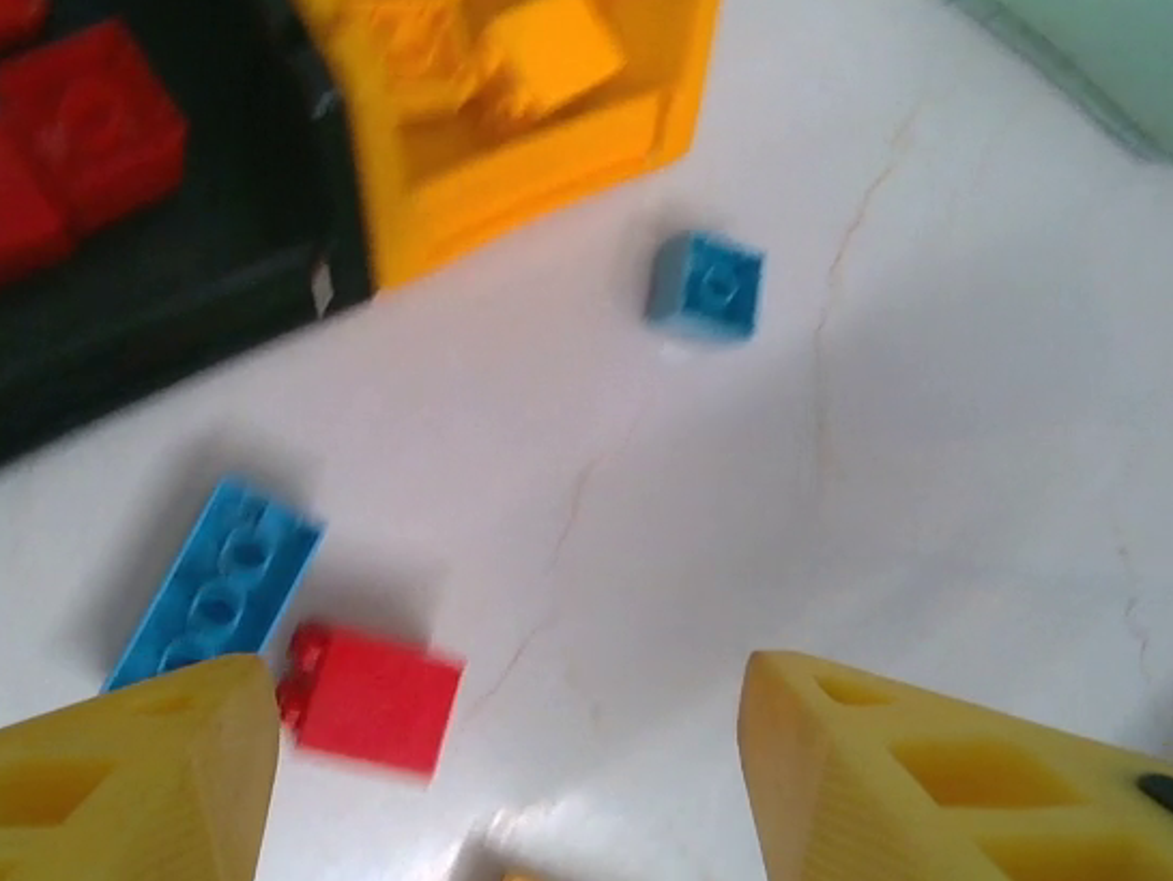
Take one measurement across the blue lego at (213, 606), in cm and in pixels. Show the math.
Actual span ≈ 3.1 cm
Edges: (164, 579), (269, 638)
Span in the image = √((269 - 164)² + (638 - 579)²) = 120 px
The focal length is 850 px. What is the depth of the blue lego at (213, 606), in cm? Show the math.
Depth = focal length × actual span / span in the image = 850 × 3.1 / 120 = 22.0 cm
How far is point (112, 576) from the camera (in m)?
0.230
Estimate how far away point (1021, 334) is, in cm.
37.2
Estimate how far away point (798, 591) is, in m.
0.312
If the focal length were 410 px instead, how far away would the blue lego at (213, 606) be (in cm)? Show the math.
Depth = focal length × actual span / span in the image = 410 × 3.1 / 120 = 10.6 cm
